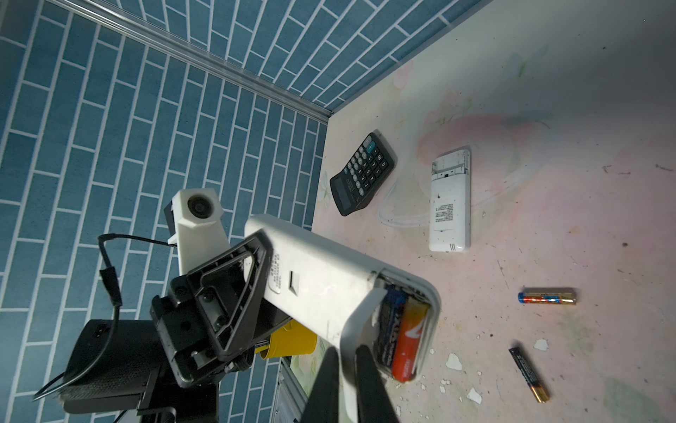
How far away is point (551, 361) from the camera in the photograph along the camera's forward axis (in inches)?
8.69

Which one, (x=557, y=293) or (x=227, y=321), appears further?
(x=557, y=293)

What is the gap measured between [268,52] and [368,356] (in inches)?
25.73

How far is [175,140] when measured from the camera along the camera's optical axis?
1.913 ft

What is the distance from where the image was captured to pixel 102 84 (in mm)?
515

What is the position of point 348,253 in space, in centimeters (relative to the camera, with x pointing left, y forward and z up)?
(-0.2, 11.9, -1.5)

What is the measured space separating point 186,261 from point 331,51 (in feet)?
1.679

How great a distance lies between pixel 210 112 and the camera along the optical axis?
61.9 cm

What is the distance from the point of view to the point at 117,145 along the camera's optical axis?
529mm

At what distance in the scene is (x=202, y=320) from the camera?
16.0cm

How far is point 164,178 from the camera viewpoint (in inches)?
22.59

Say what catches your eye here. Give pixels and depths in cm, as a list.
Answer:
- shiny battery (548,296): 22.5 cm
- blue battery (389,322): 11.6 cm
- black battery (528,374): 22.7 cm
- emptied remote (450,204): 31.6 cm
- orange battery (407,337): 11.3 cm
- held remote (321,279): 12.0 cm

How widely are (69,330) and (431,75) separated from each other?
854 millimetres

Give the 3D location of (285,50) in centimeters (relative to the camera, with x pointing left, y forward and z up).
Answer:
(13.3, 54.4, 36.6)

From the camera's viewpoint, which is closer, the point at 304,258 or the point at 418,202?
the point at 304,258

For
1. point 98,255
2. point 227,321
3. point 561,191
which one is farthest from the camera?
point 98,255

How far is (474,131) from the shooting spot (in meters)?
0.323

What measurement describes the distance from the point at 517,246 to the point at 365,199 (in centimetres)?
26.9
